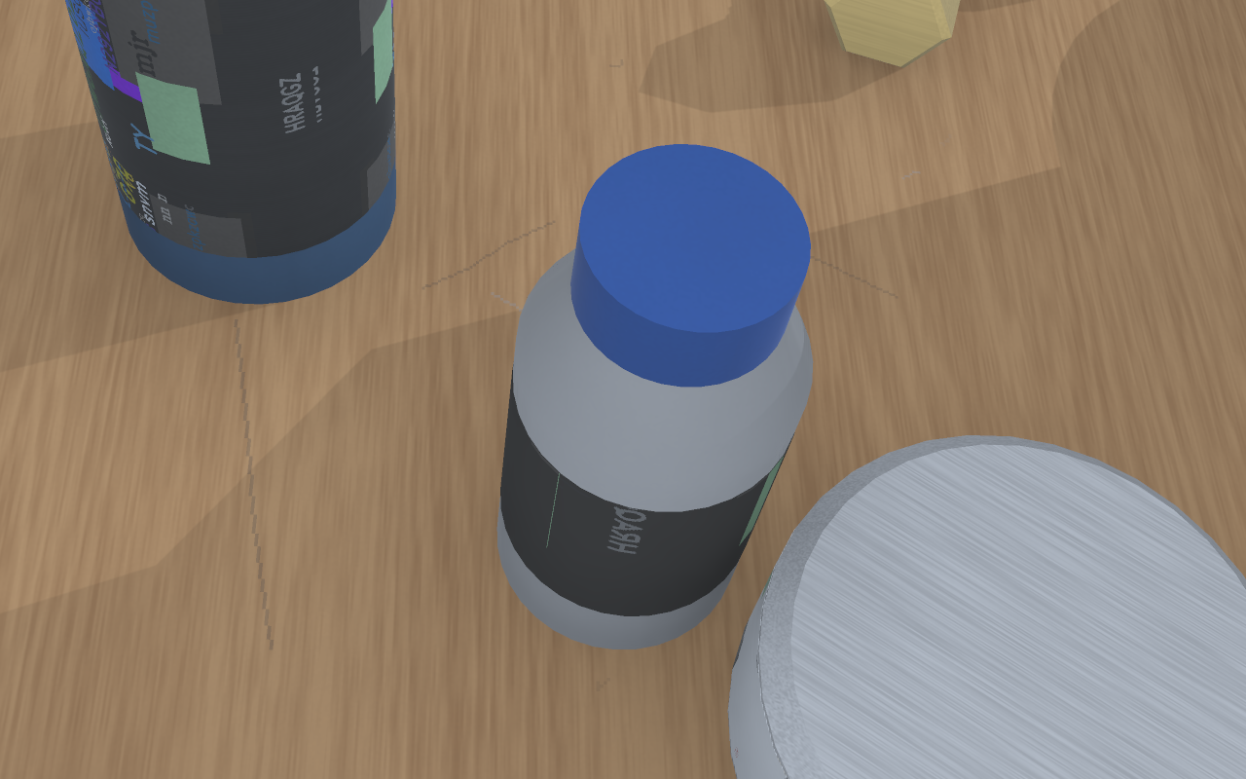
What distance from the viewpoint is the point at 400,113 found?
1.025 ft

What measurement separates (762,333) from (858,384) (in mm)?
105

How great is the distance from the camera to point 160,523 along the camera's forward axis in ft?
0.850

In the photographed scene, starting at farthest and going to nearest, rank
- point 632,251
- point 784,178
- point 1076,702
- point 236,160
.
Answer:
point 784,178
point 236,160
point 1076,702
point 632,251

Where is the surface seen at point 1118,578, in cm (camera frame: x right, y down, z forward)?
(7.8, 3.0, 23.5)

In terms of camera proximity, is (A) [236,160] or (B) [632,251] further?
(A) [236,160]

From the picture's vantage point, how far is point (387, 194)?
0.287m

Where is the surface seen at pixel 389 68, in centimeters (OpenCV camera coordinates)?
(-4.1, -5.6, 26.2)

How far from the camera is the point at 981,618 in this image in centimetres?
22.9

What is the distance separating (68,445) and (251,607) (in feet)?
0.150

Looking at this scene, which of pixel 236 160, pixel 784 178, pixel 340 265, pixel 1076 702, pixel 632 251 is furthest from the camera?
pixel 784 178

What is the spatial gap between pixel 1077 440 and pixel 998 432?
0.016 meters

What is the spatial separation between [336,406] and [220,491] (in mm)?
26

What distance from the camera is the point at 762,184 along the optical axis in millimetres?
198

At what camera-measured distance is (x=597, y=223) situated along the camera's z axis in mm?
191

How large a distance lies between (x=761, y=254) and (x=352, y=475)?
0.106 meters

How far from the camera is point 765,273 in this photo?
190mm

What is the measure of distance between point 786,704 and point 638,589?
0.099 feet

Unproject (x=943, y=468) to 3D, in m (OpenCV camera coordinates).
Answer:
(0.052, 0.013, 0.242)

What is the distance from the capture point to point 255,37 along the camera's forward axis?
0.741 feet

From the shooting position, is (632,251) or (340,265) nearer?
(632,251)

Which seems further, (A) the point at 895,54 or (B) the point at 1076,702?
(A) the point at 895,54

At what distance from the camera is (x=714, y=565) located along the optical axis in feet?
0.775
